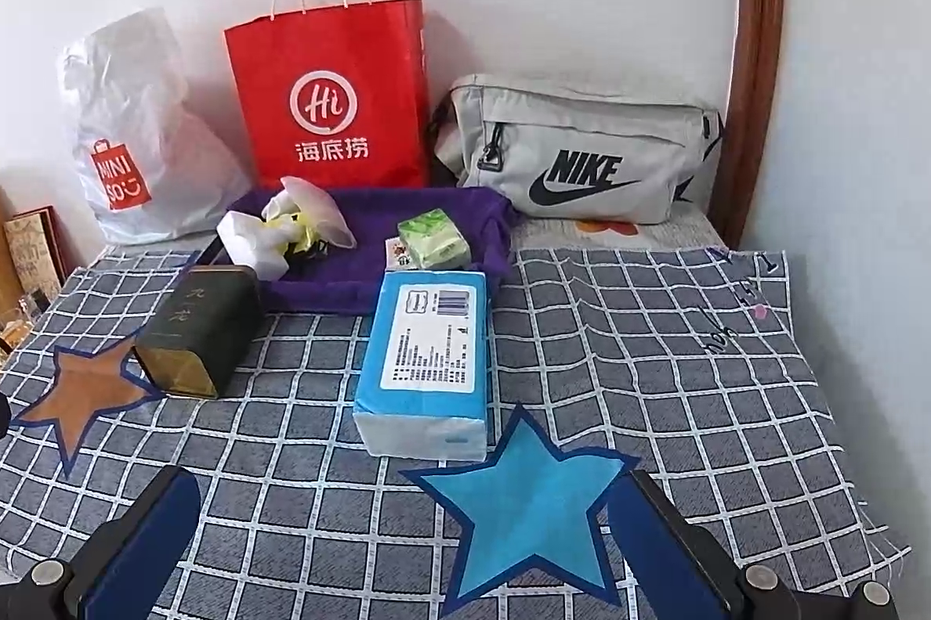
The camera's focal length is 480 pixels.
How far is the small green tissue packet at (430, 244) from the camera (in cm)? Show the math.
True span ≈ 5.5 cm
Edges: (410, 253), (460, 233)
Apparent span = √((460 − 410)² + (253 − 233)²) = 54 px
Depth = focal length × true span ÷ apparent span = 480 × 5.5 ÷ 54 = 48.9 cm
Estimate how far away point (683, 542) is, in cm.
7.4
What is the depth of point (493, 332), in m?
0.438
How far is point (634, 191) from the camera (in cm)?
54.0
